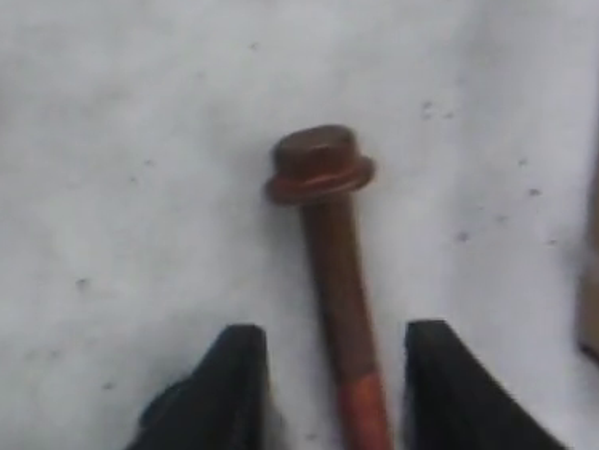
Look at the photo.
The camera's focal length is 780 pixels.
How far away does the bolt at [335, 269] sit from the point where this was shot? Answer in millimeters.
Around 148 millimeters

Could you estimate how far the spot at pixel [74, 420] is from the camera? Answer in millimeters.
Around 156 millimeters

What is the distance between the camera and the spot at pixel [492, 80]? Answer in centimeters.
Around 15.6 centimeters

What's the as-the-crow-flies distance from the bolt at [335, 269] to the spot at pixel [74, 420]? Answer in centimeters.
Around 5.8 centimeters

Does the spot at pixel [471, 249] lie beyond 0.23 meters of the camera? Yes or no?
No

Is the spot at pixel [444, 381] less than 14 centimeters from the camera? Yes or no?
Yes

